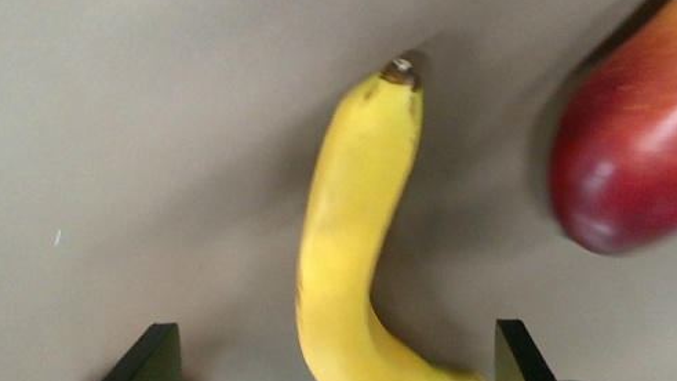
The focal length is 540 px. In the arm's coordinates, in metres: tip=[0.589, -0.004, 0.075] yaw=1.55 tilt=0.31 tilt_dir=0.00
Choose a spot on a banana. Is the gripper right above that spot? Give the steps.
Banana: at (349, 256)
Going straight down, the gripper lands at: (346, 240)
Gap right in the image ≈ 0.001 m
Gap up in the image ≈ -0.008 m
Image right, in the arm's axes = (cos(yaw), sin(yaw)) = (cos(1.55), sin(1.55)) = (0.021, 1.000)
Image up, in the arm's axes = (-sin(yaw), cos(yaw)) = (-1.000, 0.021)
Move = gap right · image right + gap up · image up = 0.001 · (0.021, 1.000) + (-0.008) · (-1.000, 0.021) = (0.008, 0.001) m
New position = tip + move = (0.589, -0.004) + (0.008, 0.001) = (0.597, -0.003) m
Length of the move = √(0.008² + 0.001²) = 0.008 m
Lined up (within 0.02 m)? 0.008 < 0.02, so yes
